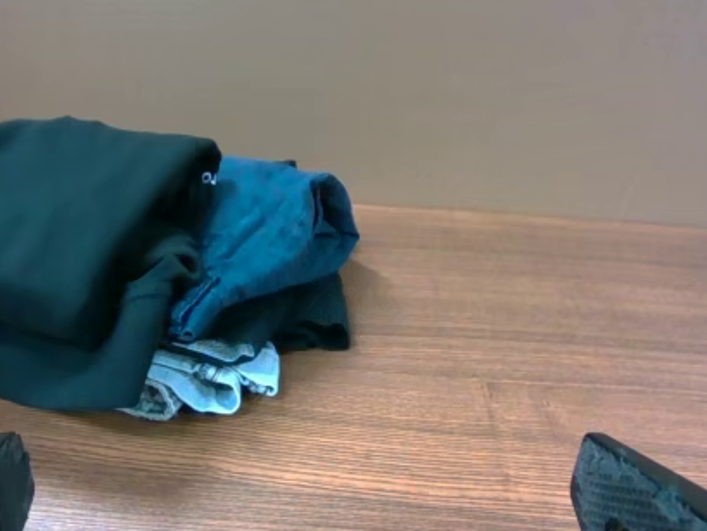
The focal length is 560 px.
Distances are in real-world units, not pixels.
How far from the spot at <18, 82> is the spot at <458, 52>?
=> Approx. 454 millimeters
The spot at <187, 21> — depth?
=> Approx. 527 millimeters
How far is the spot at <458, 52> from me, looking through this camera?
=> Approx. 536 millimeters
Tell me the distance from the camera to the spot at <208, 249>.
=> Approx. 342 millimeters
Camera distance of the spot at <474, 438>?
=> Approx. 337 millimeters
Depth estimate for the spot at <232, 381>, please.
=> Approx. 328 millimeters
